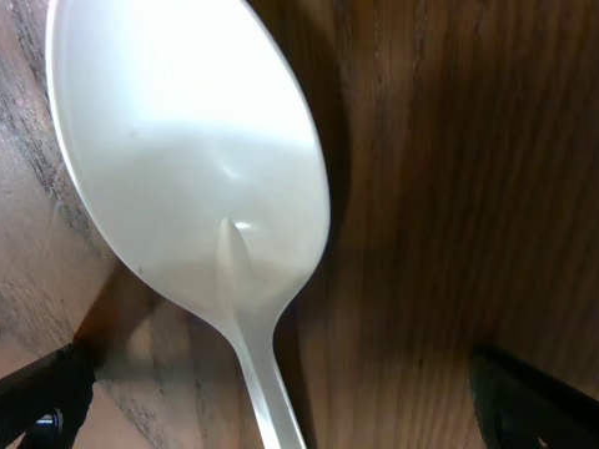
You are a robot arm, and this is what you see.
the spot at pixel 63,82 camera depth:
0.058 metres
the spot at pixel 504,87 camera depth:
0.065 metres
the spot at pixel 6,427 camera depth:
0.065 metres
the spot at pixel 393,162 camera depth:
0.071 metres
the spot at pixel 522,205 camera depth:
0.076 metres
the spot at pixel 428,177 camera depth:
0.073 metres
